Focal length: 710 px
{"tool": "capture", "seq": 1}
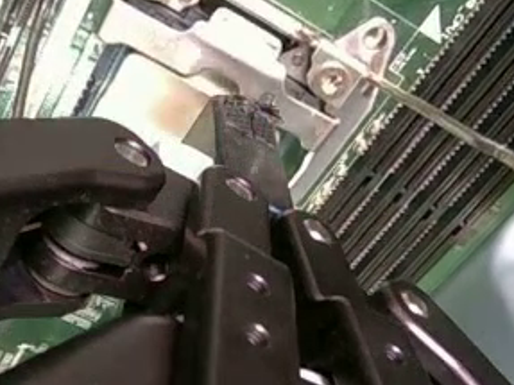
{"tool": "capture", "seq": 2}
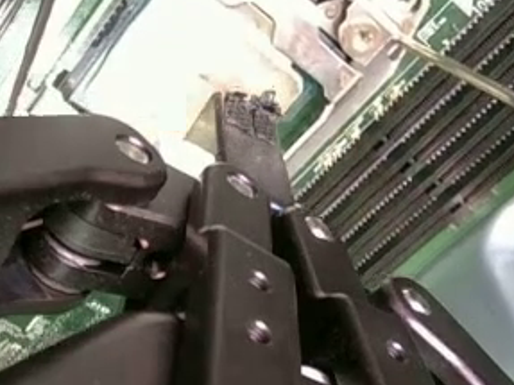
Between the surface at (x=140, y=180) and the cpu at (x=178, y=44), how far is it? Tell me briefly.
~6.3 centimetres
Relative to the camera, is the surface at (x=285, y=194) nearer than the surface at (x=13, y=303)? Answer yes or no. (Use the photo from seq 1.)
no
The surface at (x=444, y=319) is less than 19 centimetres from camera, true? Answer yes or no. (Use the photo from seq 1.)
yes
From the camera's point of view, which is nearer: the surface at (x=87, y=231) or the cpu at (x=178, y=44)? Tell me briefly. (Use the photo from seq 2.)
The surface at (x=87, y=231) is closest.
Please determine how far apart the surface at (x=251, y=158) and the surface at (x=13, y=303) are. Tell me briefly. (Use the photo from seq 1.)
Around 6.6 centimetres.
